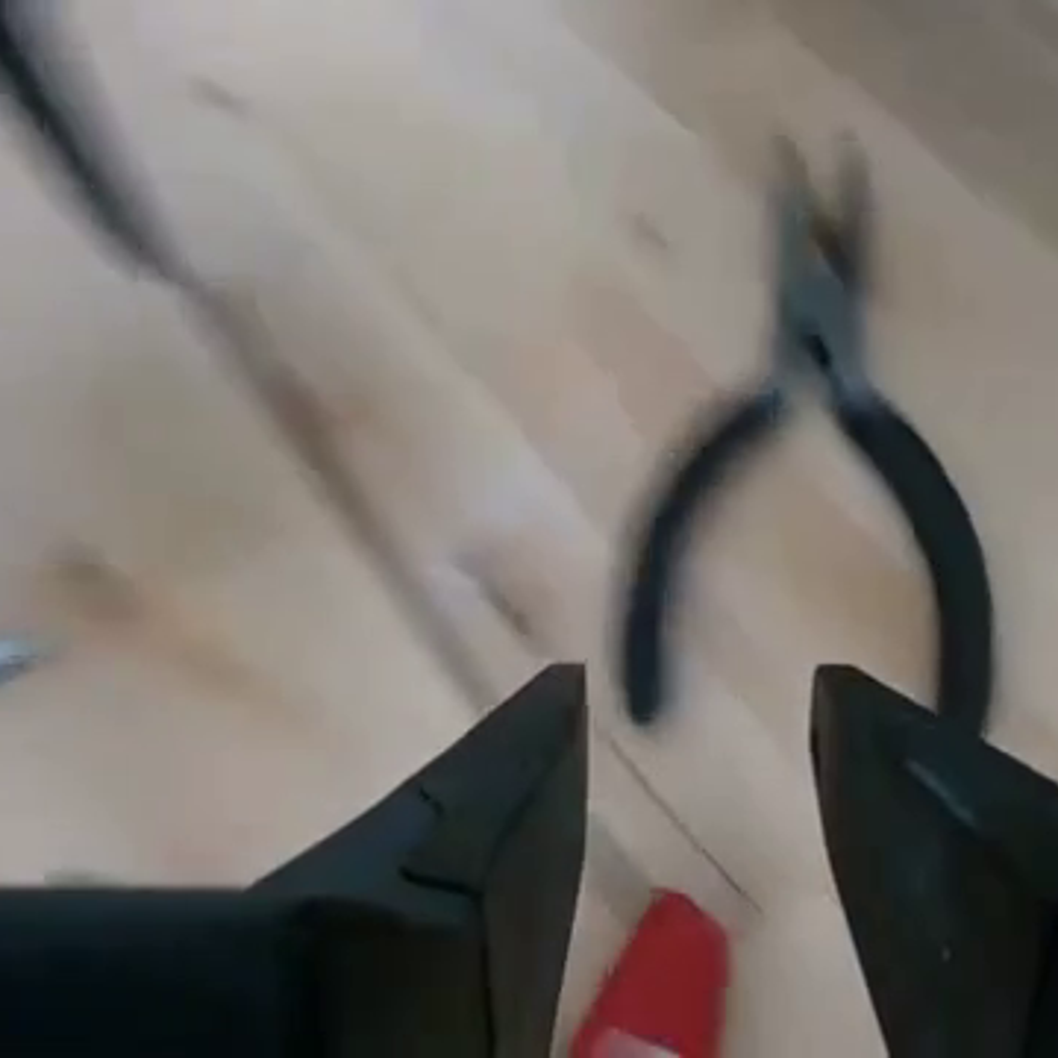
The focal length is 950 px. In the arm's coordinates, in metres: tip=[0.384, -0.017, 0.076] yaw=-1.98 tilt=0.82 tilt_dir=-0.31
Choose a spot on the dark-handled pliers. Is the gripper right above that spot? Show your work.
Dark-handled pliers: at (821, 233)
Where the gripper would land: (712, 813)
Offset right in the image ≈ 0.033 m
Offset up in the image ≈ 0.137 m
Image right, in the arm's axes = (cos(yaw), sin(yaw)) = (cos(-1.98), sin(-1.98)) = (-0.398, -0.917)
Image up, in the arm's axes = (-sin(yaw), cos(yaw)) = (0.917, -0.398)
Move = offset right × image right + offset up × image up = 0.033 × (-0.398, -0.917) + 0.137 × (0.917, -0.398) = (0.112, -0.085) m
Goal = tip + move = (0.384, -0.017) + (0.112, -0.085) = (0.496, -0.102) m
Length of the move = √(0.112² + (-0.085)²) = 0.141 m
Lined up (within 0.02 m)? 0.141 ≥ 0.02, so no
